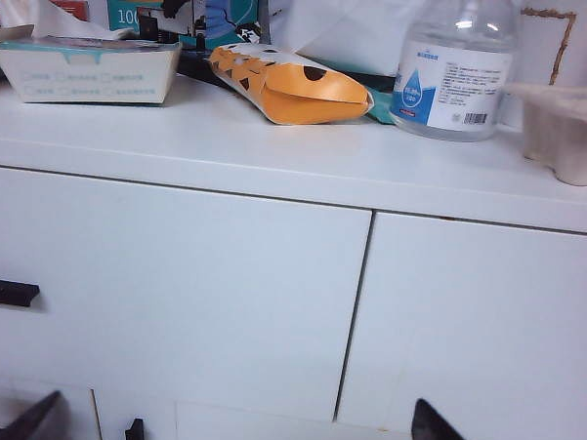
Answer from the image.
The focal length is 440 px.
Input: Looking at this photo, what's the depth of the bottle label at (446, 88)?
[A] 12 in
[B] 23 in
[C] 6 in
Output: [A] 12 in
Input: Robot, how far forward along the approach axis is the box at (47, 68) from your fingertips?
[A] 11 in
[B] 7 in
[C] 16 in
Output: [A] 11 in
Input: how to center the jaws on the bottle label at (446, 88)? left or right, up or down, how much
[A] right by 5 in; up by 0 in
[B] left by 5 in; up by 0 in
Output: [A] right by 5 in; up by 0 in
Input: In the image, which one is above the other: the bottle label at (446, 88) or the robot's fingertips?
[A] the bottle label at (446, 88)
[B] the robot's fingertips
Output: [A] the bottle label at (446, 88)
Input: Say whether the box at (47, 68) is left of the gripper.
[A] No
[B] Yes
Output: [B] Yes
